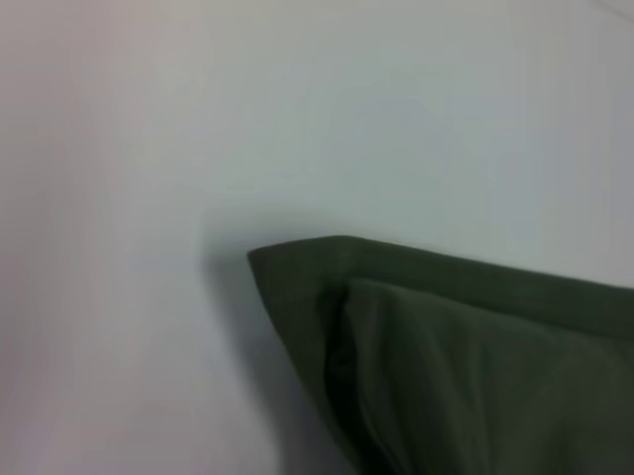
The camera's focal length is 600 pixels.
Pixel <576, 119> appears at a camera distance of 36.4 centimetres.
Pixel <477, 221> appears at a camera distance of 30.5 centimetres.
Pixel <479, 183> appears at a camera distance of 31.4 centimetres.
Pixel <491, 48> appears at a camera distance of 34.1 centimetres.
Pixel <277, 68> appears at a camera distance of 27.3 centimetres.
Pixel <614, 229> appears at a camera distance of 34.7 centimetres.
